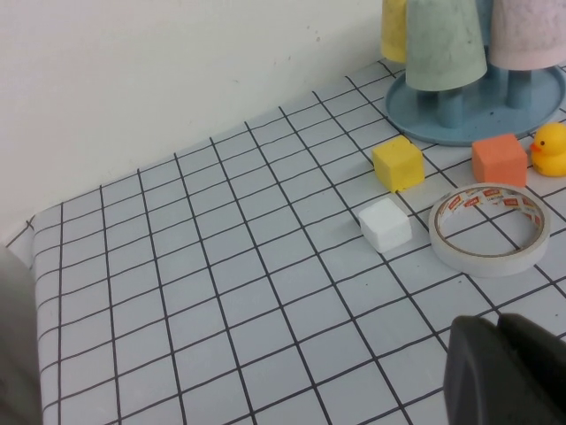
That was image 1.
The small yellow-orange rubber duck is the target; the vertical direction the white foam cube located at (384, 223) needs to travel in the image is up.
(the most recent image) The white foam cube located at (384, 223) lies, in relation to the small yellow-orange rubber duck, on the left side of it in the image.
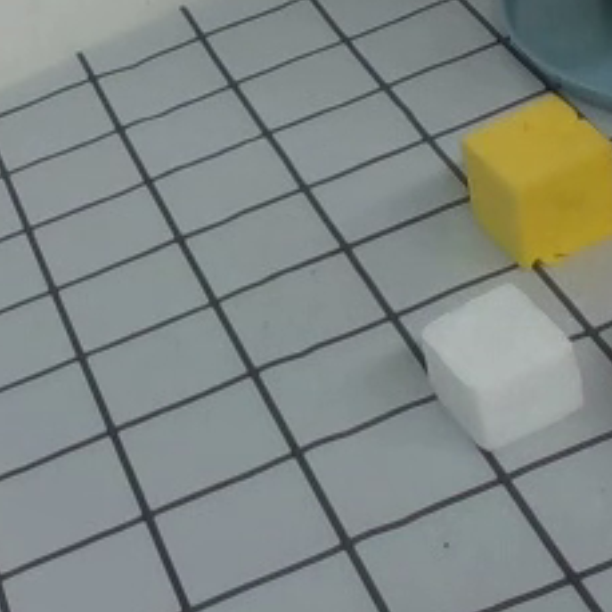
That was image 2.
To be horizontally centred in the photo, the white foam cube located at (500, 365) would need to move left.
